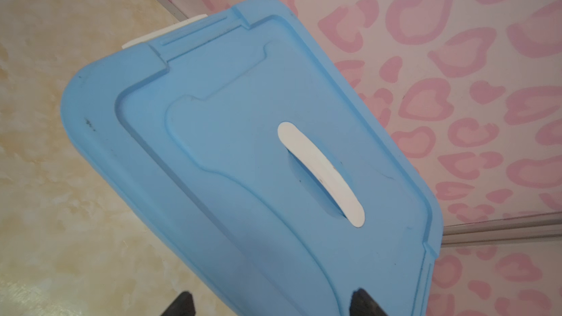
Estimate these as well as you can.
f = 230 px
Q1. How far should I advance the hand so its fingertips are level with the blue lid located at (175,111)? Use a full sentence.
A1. Along where the gripper points, the separation between its tips and the blue lid is 0.096 m.

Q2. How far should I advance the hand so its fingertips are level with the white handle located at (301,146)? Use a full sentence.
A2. Along where the gripper points, the separation between its tips and the white handle located at (301,146) is 0.127 m.

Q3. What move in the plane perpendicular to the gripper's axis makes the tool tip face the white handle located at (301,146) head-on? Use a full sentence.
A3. You point straight at the white handle located at (301,146) after moving 0.029 m to the right and 0.017 m up.

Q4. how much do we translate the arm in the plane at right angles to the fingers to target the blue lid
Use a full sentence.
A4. Lining the jaws up with the blue lid requires a translation of 0.063 m to the left and 0.053 m up.

